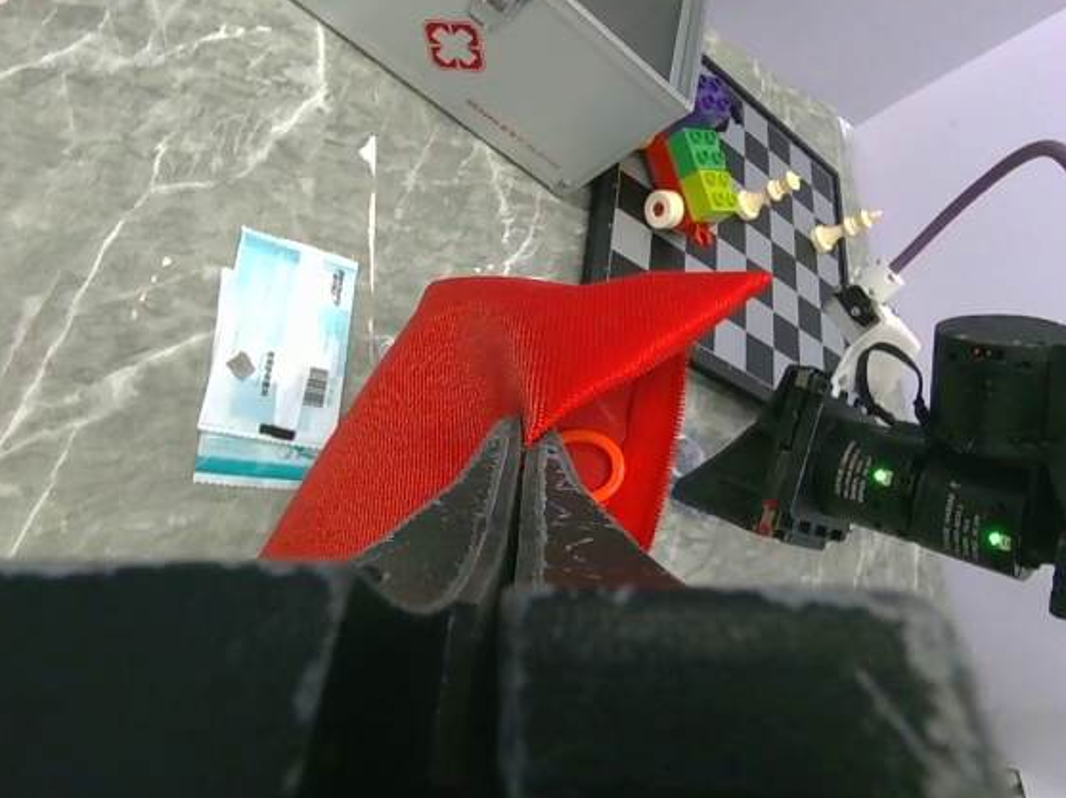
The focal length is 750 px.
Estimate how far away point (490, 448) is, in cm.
12.6
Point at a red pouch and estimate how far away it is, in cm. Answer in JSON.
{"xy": [548, 354], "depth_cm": 16.3}
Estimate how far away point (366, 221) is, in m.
0.411
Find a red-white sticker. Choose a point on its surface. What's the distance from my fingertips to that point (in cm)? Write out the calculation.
Where the fingertips would meet: pixel (530, 440), depth ≈ 14.9 cm
Red-white sticker: pixel (454, 41), depth ≈ 42.5 cm
Forward = object depth - fingertip depth = 42.5 - 14.9 = 27.6 cm
Right of the fingertips ≈ -5.4 cm
Down from the fingertips ≈ -19.4 cm
Distance = √(forward² + right² + down²) = √(27.6² + (-5.4)² + (-19.4)²) = 34.2 cm
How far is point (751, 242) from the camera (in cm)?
62.7
